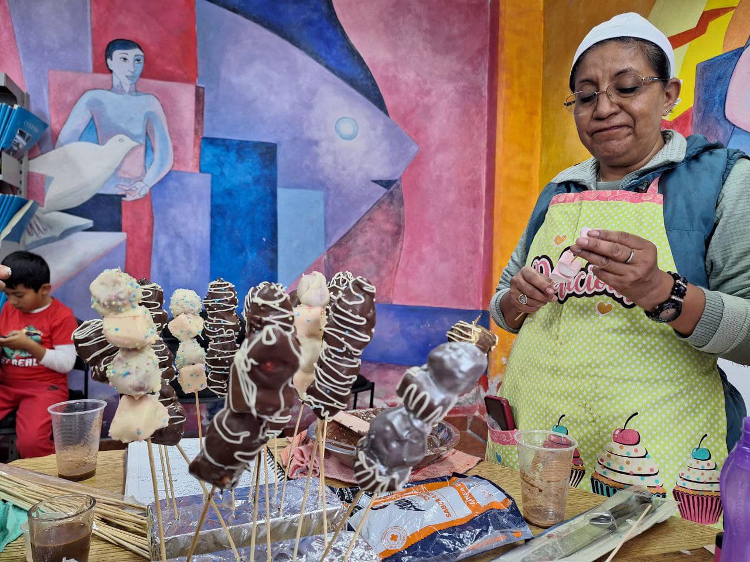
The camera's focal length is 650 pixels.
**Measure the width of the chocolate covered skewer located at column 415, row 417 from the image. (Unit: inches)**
1.8 inches

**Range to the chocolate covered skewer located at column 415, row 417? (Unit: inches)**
23.3 inches

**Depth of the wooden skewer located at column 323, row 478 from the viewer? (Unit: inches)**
28.1 inches

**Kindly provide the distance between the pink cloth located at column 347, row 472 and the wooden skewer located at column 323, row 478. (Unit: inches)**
10.0 inches

